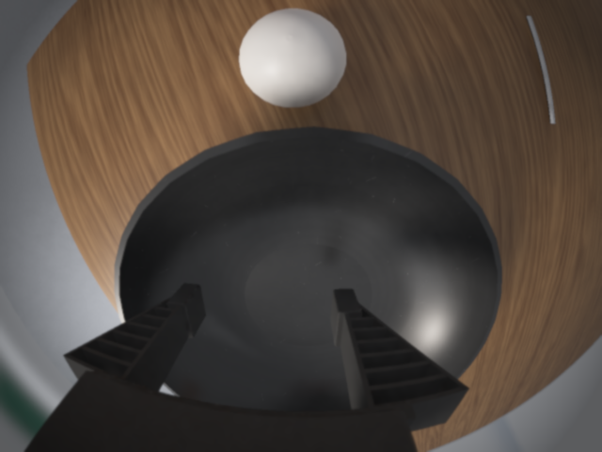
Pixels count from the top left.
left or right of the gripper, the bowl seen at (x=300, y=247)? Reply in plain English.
The lateral correction needed for the bowl is to the right.

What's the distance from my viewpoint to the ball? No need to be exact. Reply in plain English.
The camera depth at the ball is 7 cm.

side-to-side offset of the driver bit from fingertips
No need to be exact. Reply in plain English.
The left/right displacement of the driver bit relative to the tool tip is 19 cm to the right.

